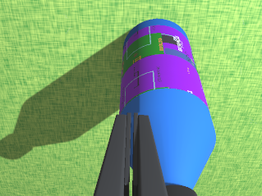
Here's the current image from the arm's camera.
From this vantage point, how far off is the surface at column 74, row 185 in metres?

0.474 meters.

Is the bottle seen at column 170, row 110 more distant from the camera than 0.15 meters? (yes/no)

Yes.

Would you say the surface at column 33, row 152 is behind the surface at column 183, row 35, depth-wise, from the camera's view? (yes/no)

Yes.

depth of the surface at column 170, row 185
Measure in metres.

0.172 meters.

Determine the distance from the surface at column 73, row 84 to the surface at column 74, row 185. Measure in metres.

0.197 meters.

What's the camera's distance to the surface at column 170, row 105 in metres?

0.196 meters.

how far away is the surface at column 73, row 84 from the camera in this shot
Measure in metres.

0.353 meters.

